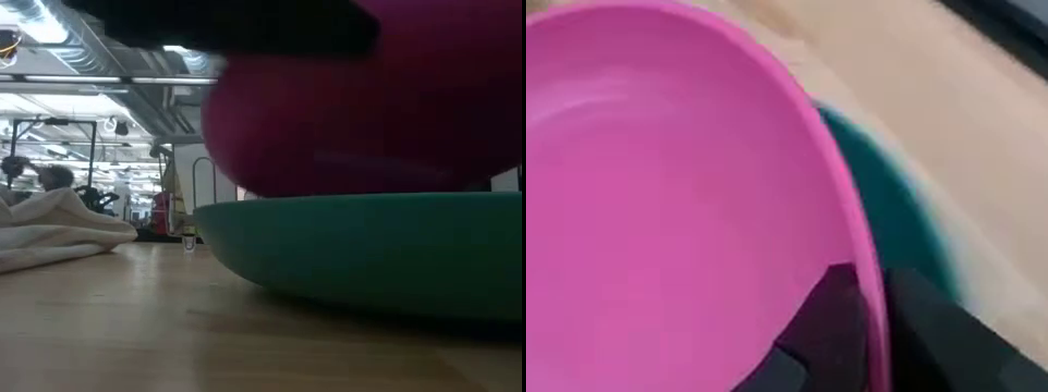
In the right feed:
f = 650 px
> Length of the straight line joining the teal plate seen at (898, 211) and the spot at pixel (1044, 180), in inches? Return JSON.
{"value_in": 1.9}
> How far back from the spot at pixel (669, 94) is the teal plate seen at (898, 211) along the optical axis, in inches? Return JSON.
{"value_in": 2.3}
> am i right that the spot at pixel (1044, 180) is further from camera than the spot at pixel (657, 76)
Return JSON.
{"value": true}
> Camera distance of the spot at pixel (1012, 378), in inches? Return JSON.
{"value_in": 2.6}
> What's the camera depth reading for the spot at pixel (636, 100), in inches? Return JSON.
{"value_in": 6.4}
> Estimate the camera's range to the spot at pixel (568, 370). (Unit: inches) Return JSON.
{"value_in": 6.1}
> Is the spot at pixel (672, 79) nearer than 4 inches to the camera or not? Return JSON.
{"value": false}
